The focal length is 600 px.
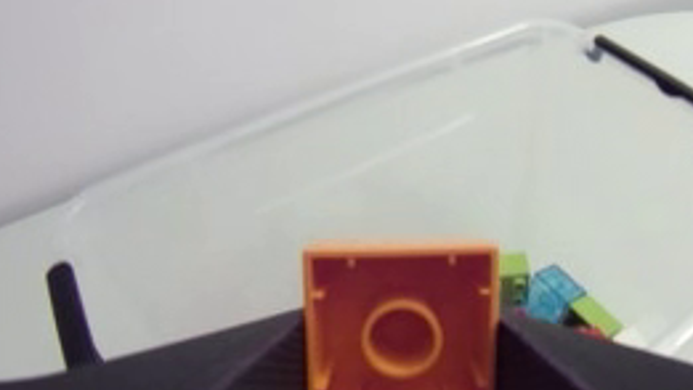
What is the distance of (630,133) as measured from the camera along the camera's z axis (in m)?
0.285

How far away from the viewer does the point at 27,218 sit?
0.507 meters

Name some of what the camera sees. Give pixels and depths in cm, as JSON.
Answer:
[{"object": "orange brick", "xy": [402, 332], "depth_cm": 9.5}]

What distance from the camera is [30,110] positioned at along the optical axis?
46.2 centimetres

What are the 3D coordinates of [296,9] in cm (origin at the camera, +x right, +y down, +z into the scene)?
(-4.6, -16.4, 51.4)

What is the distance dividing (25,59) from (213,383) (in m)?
0.466

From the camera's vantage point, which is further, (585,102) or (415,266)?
(585,102)

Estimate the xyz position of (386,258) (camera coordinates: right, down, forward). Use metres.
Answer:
(0.006, 0.010, 0.093)

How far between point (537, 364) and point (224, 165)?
21.4 centimetres

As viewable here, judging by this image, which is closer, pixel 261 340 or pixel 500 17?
pixel 261 340

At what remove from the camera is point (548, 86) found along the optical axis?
323 millimetres

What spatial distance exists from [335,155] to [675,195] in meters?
0.172

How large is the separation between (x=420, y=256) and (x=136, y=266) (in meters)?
0.208

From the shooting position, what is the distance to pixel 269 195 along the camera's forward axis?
28.7 cm

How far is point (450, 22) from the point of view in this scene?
0.591 m

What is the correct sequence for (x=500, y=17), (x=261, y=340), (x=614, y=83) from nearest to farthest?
1. (x=261, y=340)
2. (x=614, y=83)
3. (x=500, y=17)

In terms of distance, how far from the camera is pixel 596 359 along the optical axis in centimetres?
6.8

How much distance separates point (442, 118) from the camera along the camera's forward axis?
0.311 meters
